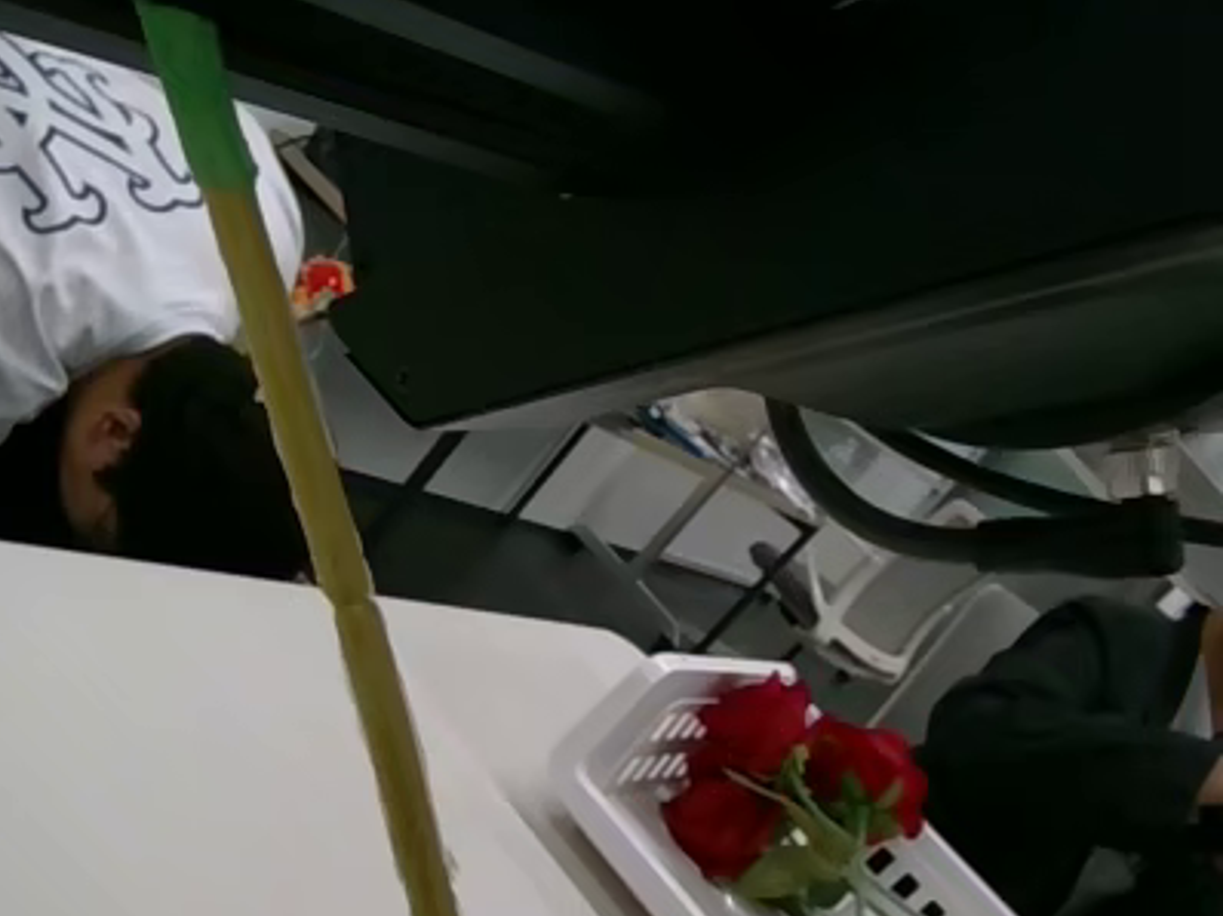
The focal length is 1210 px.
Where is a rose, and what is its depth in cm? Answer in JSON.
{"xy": [763, 723], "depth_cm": 78.8}
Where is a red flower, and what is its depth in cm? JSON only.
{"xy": [723, 828], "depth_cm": 78.7}
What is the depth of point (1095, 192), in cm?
8.8
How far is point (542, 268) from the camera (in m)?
0.123
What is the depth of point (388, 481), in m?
3.240
